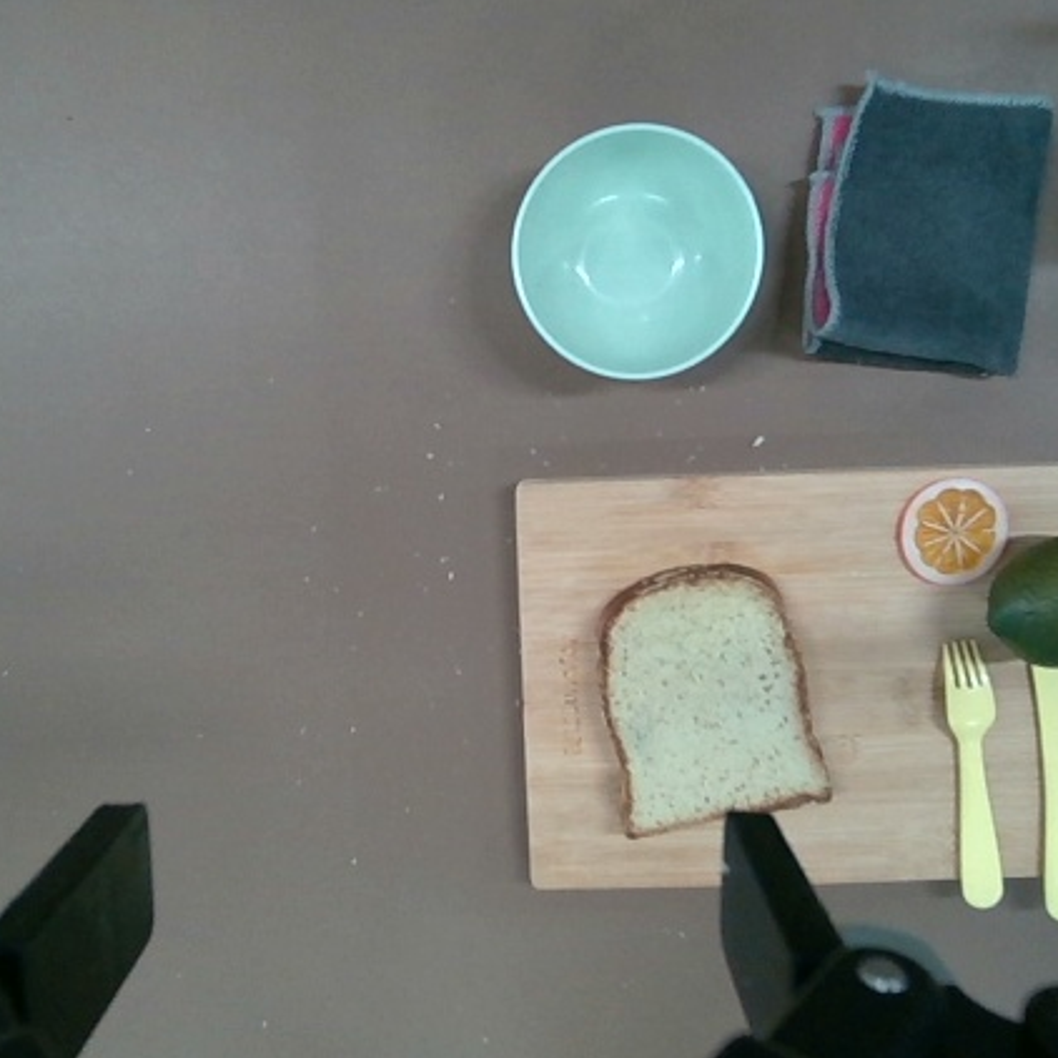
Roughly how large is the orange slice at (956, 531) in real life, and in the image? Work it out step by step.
True size ≈ 5.7 cm
Edges: (898, 531), (1006, 531)
Size in the image = 1006 - 898 = 108 px
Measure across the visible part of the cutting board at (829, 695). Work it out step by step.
True size ≈ 23.6 cm
Edges: (823, 473), (835, 882)
Size in the image = √((835 - 823)² + (882 - 473)²) = 409 px
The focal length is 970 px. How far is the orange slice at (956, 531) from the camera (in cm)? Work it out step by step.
Depth = focal length · true size / size in the image = 970 · 5.7 / 108 = 51.2 cm
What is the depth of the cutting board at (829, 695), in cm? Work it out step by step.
Depth = focal length · true size / size in the image = 970 · 23.6 / 409 = 56.0 cm
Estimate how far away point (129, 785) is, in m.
0.568
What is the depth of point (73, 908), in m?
0.122
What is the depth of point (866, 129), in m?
0.478
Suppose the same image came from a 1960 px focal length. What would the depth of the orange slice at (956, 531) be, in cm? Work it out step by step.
Depth = focal length · true size / size in the image = 1960 · 5.7 / 108 = 103.4 cm
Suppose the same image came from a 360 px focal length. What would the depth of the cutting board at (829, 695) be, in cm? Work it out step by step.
Depth = focal length · true size / size in the image = 360 · 23.6 / 409 = 20.8 cm
